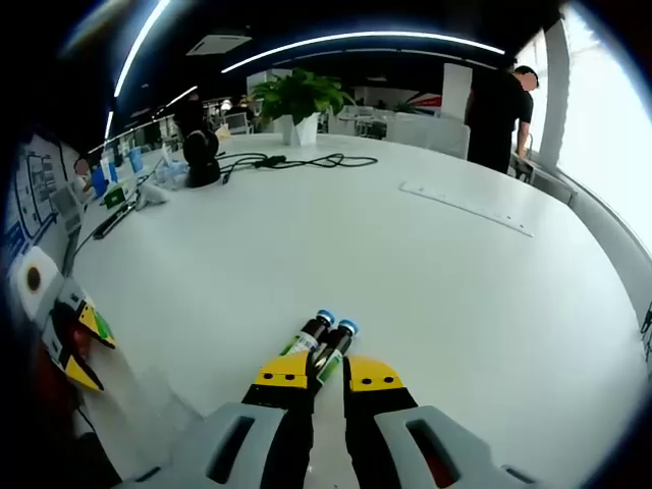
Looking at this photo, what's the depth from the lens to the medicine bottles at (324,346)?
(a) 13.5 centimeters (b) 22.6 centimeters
(a)

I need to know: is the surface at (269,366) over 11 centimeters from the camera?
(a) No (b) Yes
(a)

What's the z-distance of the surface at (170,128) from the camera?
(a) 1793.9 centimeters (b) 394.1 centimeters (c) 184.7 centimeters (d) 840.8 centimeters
(b)

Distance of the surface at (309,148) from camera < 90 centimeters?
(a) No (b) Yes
(b)

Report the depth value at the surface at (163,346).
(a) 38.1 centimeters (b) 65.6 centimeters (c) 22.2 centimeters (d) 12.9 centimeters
(d)

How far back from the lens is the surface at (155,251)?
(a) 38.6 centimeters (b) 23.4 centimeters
(b)

